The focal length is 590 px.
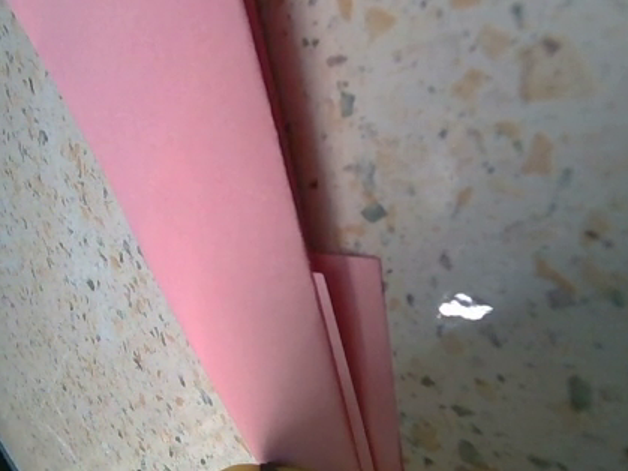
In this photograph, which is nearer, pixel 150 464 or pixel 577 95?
pixel 577 95

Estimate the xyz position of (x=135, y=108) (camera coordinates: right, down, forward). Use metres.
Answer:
(-0.028, -0.020, 0.092)

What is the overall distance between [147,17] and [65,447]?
194 millimetres

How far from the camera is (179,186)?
0.293 feet

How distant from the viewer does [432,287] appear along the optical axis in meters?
0.061

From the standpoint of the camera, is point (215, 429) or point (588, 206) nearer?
point (588, 206)

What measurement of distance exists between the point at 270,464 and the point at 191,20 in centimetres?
6.4

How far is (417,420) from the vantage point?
0.068 meters

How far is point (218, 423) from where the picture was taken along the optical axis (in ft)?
0.353

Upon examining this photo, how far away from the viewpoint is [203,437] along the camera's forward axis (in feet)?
0.376

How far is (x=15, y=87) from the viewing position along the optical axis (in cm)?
14.2

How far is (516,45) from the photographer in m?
0.049

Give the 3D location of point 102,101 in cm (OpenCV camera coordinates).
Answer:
(-3.6, -2.3, 9.9)

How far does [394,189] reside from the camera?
0.202 feet

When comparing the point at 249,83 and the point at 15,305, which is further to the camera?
the point at 15,305

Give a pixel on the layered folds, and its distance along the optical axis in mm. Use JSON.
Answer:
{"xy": [186, 138], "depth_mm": 84}

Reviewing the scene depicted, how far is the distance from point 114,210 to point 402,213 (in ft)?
0.243

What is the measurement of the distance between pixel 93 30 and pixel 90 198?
0.041m
